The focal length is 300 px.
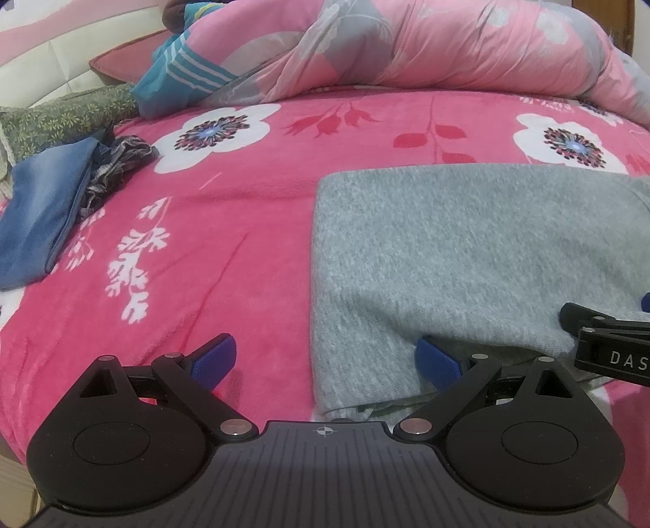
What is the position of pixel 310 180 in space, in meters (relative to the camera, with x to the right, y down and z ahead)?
(-0.015, -0.093, 0.308)

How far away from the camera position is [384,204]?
0.793 feet

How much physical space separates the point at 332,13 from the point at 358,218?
43.0 cm

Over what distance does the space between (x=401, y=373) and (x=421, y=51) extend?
53.4 cm

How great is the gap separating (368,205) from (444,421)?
7.77 inches

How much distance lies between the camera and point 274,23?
0.41 meters

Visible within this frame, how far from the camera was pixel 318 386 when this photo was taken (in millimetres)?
142

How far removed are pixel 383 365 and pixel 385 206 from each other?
0.14 meters

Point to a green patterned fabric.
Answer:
(68, 117)

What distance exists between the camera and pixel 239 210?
0.29 meters

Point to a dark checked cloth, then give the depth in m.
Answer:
(118,163), 0.360 m

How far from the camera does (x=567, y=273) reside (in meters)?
0.18

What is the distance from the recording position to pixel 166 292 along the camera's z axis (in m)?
0.22

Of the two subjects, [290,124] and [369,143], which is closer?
[369,143]

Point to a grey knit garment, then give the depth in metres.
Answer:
[466,251], 0.208 metres

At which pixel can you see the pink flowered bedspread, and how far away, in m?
(226, 227), 0.270 m

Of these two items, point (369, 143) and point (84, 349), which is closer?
point (84, 349)

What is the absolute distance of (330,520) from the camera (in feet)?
0.13

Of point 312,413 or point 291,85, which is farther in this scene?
point 291,85

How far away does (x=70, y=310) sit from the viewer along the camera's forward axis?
21.9cm

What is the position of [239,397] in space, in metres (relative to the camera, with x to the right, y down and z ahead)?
(-0.050, 0.075, 0.163)
